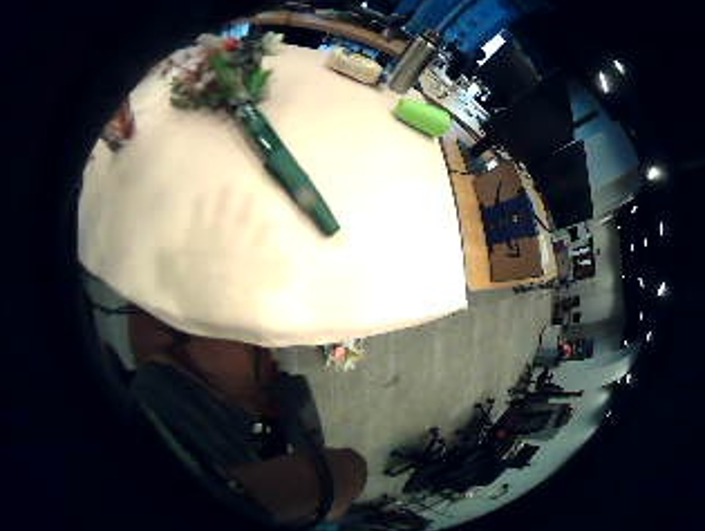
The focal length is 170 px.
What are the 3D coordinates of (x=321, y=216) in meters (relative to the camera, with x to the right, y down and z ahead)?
(-0.038, -0.059, 0.201)

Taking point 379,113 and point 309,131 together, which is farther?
point 379,113

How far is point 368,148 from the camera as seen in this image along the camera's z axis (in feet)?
0.882

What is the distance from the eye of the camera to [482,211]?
1.472 ft

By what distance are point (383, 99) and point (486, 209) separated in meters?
0.443

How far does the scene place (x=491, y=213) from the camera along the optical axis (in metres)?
0.417

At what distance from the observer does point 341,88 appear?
26.7 centimetres

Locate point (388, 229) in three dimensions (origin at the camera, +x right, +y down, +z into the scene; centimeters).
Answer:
(5.6, -5.6, 26.4)

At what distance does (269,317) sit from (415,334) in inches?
48.67

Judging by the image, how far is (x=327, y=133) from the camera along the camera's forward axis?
242 mm

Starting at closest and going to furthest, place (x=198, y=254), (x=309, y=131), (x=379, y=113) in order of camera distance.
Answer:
1. (x=198, y=254)
2. (x=309, y=131)
3. (x=379, y=113)

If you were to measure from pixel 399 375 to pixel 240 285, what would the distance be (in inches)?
52.73

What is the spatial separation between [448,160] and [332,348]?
0.976 meters

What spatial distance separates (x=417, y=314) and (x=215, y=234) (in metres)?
0.309

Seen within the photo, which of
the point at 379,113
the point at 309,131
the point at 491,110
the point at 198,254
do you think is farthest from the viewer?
the point at 491,110

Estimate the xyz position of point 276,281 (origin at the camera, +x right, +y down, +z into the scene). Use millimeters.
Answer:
(-90, 20, 198)

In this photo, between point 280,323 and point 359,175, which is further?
point 359,175

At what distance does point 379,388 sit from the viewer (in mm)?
1093

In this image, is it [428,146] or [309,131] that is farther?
[428,146]

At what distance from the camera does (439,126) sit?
29.8 centimetres

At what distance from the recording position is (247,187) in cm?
19.1

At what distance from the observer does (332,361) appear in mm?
915

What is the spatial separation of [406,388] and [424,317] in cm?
130.0
